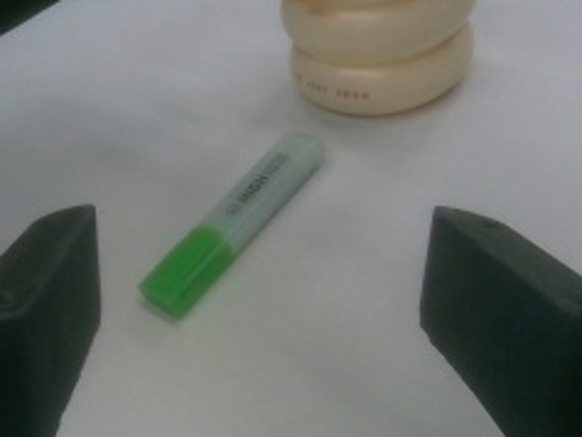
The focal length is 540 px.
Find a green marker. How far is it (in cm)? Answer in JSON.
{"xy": [207, 249], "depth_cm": 23.5}
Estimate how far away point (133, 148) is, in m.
0.332
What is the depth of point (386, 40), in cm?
25.9
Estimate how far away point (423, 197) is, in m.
0.246
